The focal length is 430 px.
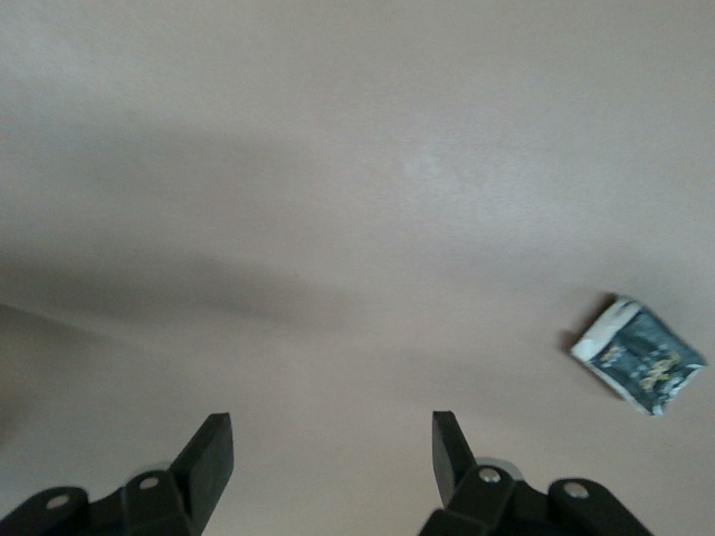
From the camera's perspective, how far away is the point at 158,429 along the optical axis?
0.970 ft

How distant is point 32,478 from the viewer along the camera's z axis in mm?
295

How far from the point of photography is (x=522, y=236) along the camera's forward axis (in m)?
0.29

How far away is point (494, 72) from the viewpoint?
263mm

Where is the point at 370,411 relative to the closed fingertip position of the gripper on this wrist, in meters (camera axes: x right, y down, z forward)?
(0.018, 0.041, 0.143)

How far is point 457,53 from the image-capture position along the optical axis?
0.850 feet

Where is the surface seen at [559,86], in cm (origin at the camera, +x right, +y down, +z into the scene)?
(12.5, -11.5, 26.8)

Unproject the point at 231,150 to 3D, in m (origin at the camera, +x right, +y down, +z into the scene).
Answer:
(-0.077, -0.072, 0.260)

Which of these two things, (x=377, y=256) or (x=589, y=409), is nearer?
(x=377, y=256)

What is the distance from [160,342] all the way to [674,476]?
40.4 cm

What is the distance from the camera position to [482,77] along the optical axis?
0.26 m

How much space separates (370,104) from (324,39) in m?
0.04

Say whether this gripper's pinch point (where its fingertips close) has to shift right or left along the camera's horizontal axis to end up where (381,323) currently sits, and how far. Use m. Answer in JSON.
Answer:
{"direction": "right", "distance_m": 0.025}

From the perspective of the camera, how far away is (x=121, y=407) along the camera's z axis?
0.950 ft

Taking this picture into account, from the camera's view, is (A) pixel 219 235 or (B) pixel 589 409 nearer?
(A) pixel 219 235

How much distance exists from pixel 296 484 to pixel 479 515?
0.26 m

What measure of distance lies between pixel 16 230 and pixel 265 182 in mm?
153

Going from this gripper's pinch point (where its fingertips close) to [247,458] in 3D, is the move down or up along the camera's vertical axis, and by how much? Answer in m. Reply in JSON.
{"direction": "down", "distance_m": 0.075}

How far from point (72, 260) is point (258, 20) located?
0.603 ft

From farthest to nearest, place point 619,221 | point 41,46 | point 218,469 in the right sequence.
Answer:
1. point 619,221
2. point 41,46
3. point 218,469

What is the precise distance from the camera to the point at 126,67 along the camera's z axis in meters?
0.24

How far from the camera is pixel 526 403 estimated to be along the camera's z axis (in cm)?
31.7

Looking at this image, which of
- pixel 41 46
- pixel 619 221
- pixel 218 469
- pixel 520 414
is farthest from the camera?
pixel 520 414

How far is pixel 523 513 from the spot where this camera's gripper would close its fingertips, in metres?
0.08

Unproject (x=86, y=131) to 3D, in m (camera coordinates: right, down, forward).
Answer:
(-0.160, -0.081, 0.251)

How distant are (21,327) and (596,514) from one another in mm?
321

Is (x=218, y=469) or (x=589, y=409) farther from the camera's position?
(x=589, y=409)
